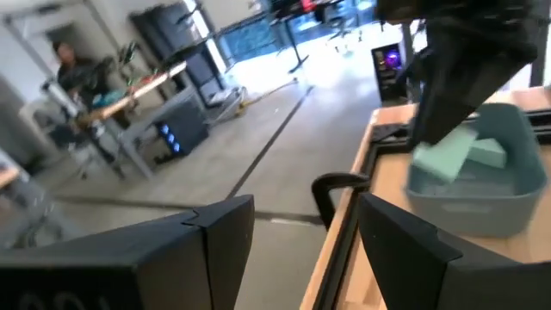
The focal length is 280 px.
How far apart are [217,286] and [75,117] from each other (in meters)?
3.724

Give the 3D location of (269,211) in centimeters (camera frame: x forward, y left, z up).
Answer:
(184.1, 5.5, -35.2)

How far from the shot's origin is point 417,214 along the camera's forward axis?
1.163 feet

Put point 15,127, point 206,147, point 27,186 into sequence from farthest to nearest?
point 15,127 → point 206,147 → point 27,186

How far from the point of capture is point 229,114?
3800mm

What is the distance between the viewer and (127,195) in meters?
2.975

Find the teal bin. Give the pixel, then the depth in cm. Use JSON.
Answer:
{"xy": [482, 184], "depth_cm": 39.5}

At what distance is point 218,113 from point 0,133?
2.895m

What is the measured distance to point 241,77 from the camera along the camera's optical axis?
15.744 feet

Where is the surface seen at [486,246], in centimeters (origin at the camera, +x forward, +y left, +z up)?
(32.6, -24.6, -10.5)

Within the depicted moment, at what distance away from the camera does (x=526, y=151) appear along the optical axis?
0.344m

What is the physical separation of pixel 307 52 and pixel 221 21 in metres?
1.443

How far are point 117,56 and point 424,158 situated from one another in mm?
4030

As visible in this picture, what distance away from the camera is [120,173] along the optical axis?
346.2cm

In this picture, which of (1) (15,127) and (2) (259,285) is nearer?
(2) (259,285)

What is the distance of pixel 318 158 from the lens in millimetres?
2137

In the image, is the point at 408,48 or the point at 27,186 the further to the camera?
the point at 27,186

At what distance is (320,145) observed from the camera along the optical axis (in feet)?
7.491
